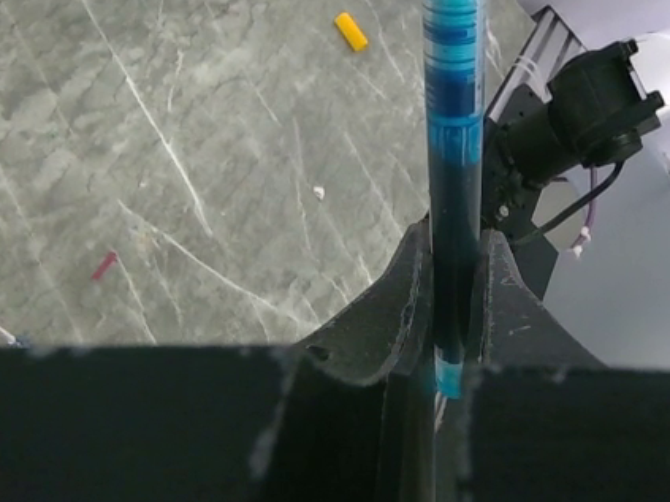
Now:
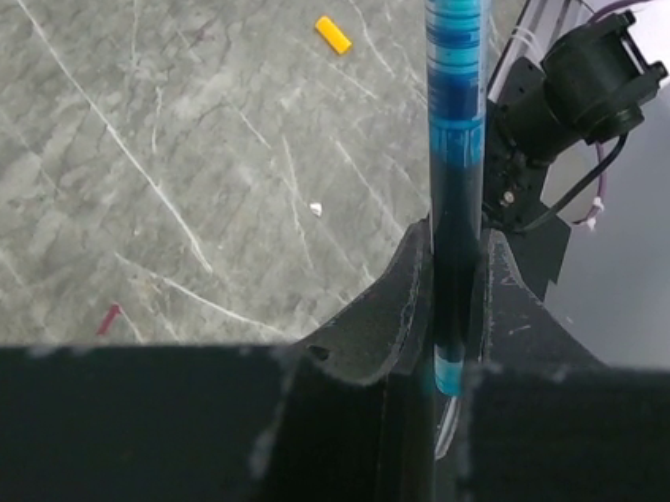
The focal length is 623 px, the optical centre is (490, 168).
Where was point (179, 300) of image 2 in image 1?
[177, 258]
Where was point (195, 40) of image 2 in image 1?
[220, 12]
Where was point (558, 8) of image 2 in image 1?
[559, 46]
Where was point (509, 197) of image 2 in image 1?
[504, 211]
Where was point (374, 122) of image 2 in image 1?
[381, 120]
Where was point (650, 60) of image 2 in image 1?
[648, 89]
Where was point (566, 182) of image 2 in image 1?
[557, 207]
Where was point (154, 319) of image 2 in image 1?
[150, 272]
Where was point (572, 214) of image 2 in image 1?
[560, 240]
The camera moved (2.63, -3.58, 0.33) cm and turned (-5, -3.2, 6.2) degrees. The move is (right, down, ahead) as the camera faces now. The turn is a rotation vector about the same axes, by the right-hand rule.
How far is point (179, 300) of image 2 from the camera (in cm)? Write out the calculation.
Match in image 1: (177, 258)
Lens distortion: small
Without the rotation = (177, 258) rotated by (5, 3.2, -6.2) degrees = (231, 232)
Shift in y = 232 - 300 = -68 px
Pixels from centre = 232 - 168 = 64 px
Depth = (focal length * move down - pixels from centre * move ahead) / shift = (623 * (-3.58) - 64 * 0.33) / (-68) = (-2230.34 - 21.12) / (-68) = -2251.46 / (-68) = 33.1 cm
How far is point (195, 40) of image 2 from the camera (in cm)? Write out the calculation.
Match in image 1: (220, 12)
Lens distortion: small
Without the rotation = (220, 12) rotated by (5, 3.2, -6.2) degrees = (236, -14)
Shift in y = -14 - 40 = -54 px
Pixels from centre = -14 - 168 = -182 px
Depth = (focal length * move down - pixels from centre * move ahead) / shift = (623 * (-3.58) - (-182) * 0.33) / (-54) = (-2230.34 - (-60.06)) / (-54) = -2170.28 / (-54) = 40.2 cm
